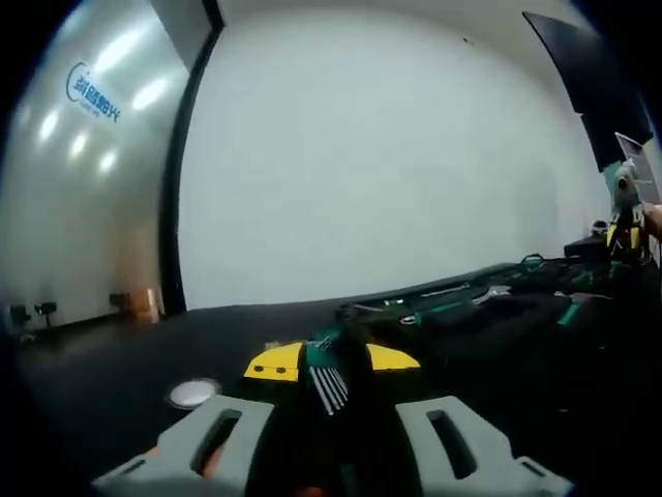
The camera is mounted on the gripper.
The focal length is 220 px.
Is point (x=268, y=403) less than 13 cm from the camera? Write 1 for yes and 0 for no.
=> 1
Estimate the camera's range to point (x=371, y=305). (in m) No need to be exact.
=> 0.33 m
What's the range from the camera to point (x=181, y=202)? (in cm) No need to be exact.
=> 60 cm
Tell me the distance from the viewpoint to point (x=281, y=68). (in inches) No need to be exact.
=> 26 in
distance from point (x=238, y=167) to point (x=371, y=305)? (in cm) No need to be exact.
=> 59 cm
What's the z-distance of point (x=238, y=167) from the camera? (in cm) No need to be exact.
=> 62 cm
